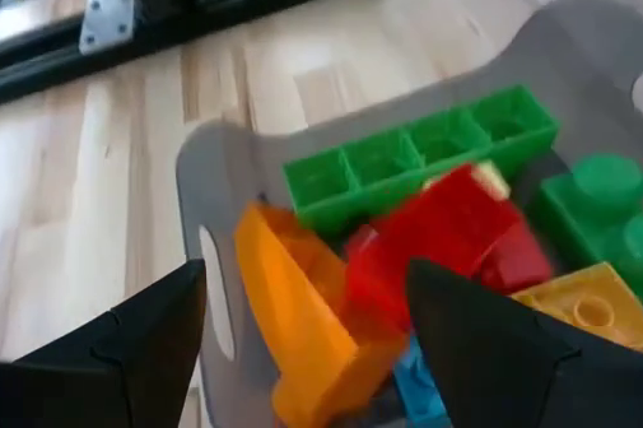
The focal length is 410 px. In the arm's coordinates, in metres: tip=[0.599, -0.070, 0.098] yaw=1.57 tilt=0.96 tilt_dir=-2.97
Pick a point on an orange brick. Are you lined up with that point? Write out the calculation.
Orange brick: at (298, 307)
Where the gripper would land if lowered vertically: (331, 325)
Error right in the image ~ -0.013 m
Error up in the image ~ 0.010 m
Image right, in the arm's axes = (cos(yaw), sin(yaw)) = (cos(1.57), sin(1.57)) = (0.001, 1.000)
Image up, in the arm's axes = (-sin(yaw), cos(yaw)) = (-1.000, 0.001)
Move = error right * image right + error up * image up = -0.013 * (0.001, 1.000) + 0.010 * (-1.000, 0.001) = (-0.010, -0.013) m
New position = tip + move = (0.599, -0.070) + (-0.010, -0.013) = (0.589, -0.083) m
Length of the move = sqrt((-0.010)**2 + (-0.013)**2) = 0.016 m
Lined up (within 0.02 m)? 0.016 < 0.02, so yes
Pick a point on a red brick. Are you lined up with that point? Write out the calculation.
Red brick: at (452, 229)
Where the gripper would land if lowered vertically: (331, 325)
Error right in the image ~ 0.048 m
Error up in the image ~ 0.030 m
Image right, in the arm's axes = (cos(yaw), sin(yaw)) = (cos(1.57), sin(1.57)) = (0.001, 1.000)
Image up, in the arm's axes = (-sin(yaw), cos(yaw)) = (-1.000, 0.001)
Move = error right * image right + error up * image up = 0.048 * (0.001, 1.000) + 0.030 * (-1.000, 0.001) = (-0.030, 0.048) m
New position = tip + move = (0.599, -0.070) + (-0.030, 0.048) = (0.569, -0.022) m
Length of the move = sqrt((-0.030)**2 + 0.048**2) = 0.057 m
Lined up (within 0.02 m)? 0.057 >= 0.02, so no
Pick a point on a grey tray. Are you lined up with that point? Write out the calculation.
Grey tray: at (194, 172)
Where the gripper would land if lowered vertically: (331, 325)
Error right in the image ~ -0.050 m
Error up in the image ~ 0.063 m
Image right, in the arm's axes = (cos(yaw), sin(yaw)) = (cos(1.57), sin(1.57)) = (0.001, 1.000)
Image up, in the arm's axes = (-sin(yaw), cos(yaw)) = (-1.000, 0.001)
Move = error right * image right + error up * image up = -0.050 * (0.001, 1.000) + 0.063 * (-1.000, 0.001) = (-0.063, -0.050) m
New position = tip + move = (0.599, -0.070) + (-0.063, -0.050) = (0.536, -0.120) m
Length of the move = sqrt((-0.063)**2 + (-0.050)**2) = 0.080 m
Lined up (within 0.02 m)? 0.080 >= 0.02, so no
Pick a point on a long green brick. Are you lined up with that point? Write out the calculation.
Long green brick: at (419, 154)
Where the gripper would land if lowered vertically: (331, 325)
Error right in the image ~ 0.047 m
Error up in the image ~ 0.081 m
Image right, in the arm's axes = (cos(yaw), sin(yaw)) = (cos(1.57), sin(1.57)) = (0.001, 1.000)
Image up, in the arm's axes = (-sin(yaw), cos(yaw)) = (-1.000, 0.001)
Move = error right * image right + error up * image up = 0.047 * (0.001, 1.000) + 0.081 * (-1.000, 0.001) = (-0.081, 0.047) m
New position = tip + move = (0.599, -0.070) + (-0.081, 0.047) = (0.518, -0.023) m
Length of the move = sqrt((-0.081)**2 + 0.047**2) = 0.094 m
Lined up (within 0.02 m)? 0.094 >= 0.02, so no
